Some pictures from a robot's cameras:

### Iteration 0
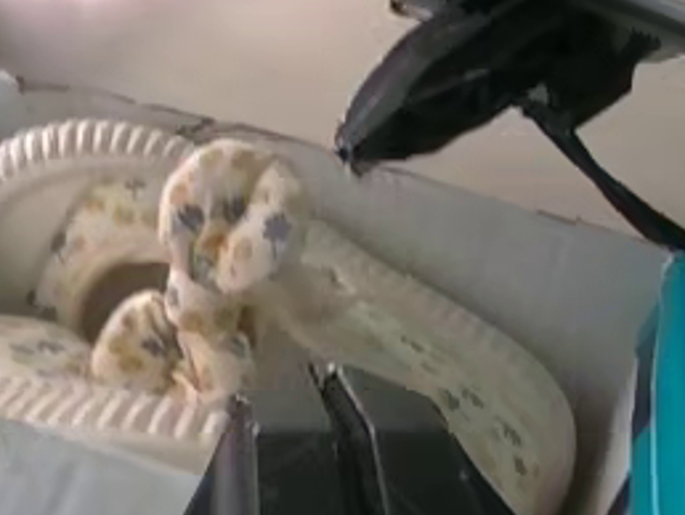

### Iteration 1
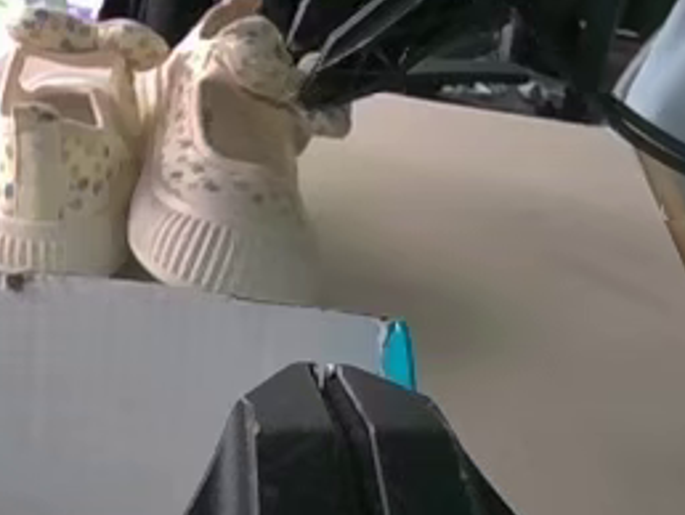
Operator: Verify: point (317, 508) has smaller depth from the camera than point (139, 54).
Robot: yes
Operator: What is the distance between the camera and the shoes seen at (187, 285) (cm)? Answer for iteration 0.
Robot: 20.8
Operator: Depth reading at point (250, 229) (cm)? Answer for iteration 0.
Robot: 20.4
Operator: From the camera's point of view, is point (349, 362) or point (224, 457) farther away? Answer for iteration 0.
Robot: point (349, 362)
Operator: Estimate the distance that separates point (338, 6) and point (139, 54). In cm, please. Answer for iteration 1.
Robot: 8.6
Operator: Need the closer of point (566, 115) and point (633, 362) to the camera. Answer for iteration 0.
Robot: point (633, 362)
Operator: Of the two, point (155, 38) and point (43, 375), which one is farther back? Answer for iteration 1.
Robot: point (155, 38)
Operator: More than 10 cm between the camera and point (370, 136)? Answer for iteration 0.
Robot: yes
